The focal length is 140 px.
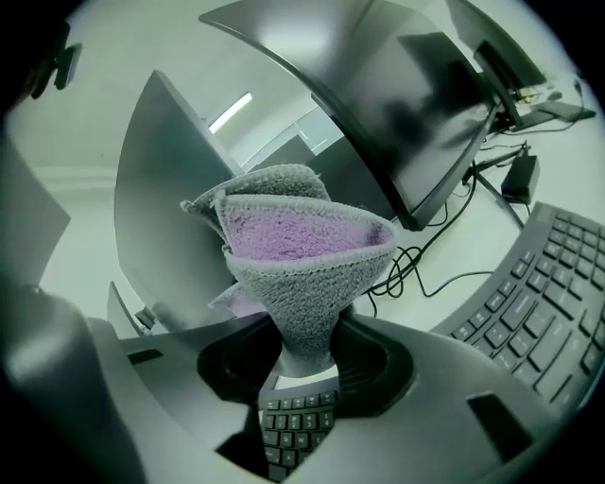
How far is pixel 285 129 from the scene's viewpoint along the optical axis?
7.635 ft

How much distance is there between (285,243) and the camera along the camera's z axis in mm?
73

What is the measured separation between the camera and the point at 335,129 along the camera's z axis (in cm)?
228.5

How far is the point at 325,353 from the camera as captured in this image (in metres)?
0.086

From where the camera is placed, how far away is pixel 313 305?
73mm

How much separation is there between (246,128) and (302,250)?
11.138ft

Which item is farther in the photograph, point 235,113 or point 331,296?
point 235,113

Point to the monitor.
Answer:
(161, 198)

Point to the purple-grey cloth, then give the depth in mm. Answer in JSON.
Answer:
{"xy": [298, 255], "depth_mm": 74}

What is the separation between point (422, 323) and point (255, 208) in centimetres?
20.7

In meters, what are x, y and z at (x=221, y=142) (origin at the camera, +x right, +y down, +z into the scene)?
(-1.703, -2.051, 2.413)

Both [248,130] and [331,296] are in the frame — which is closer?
[331,296]

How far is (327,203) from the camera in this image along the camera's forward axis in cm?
6.8

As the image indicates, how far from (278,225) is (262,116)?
3.385m

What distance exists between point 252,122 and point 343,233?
3404mm

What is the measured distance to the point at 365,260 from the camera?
68 mm

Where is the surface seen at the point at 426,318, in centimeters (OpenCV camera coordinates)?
(14.6, 9.2, 12.5)

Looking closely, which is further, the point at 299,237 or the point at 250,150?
the point at 250,150

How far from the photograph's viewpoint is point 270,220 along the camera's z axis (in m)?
0.071
